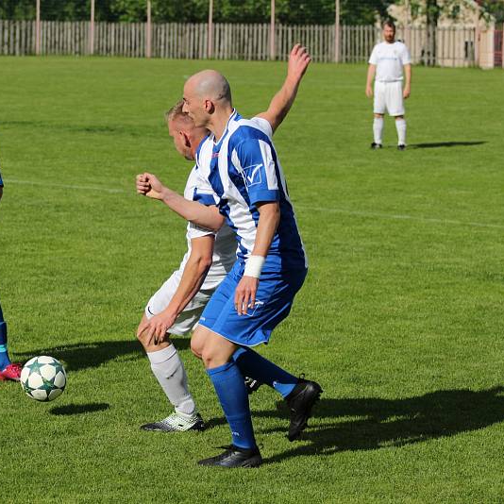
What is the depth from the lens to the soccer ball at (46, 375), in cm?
755.5
